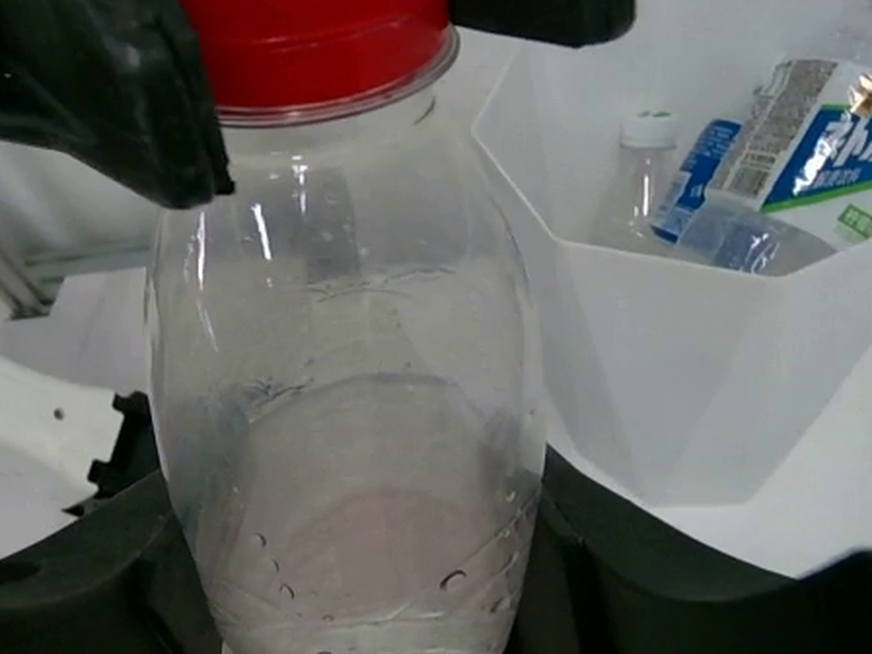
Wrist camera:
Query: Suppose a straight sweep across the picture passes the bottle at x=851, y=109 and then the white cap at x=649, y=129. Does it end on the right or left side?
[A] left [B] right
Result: [A] left
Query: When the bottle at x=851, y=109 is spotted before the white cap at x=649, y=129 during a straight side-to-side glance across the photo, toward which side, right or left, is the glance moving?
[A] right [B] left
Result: [B] left
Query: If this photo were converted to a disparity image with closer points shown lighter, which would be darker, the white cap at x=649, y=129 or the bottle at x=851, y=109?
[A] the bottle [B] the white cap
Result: [B] the white cap
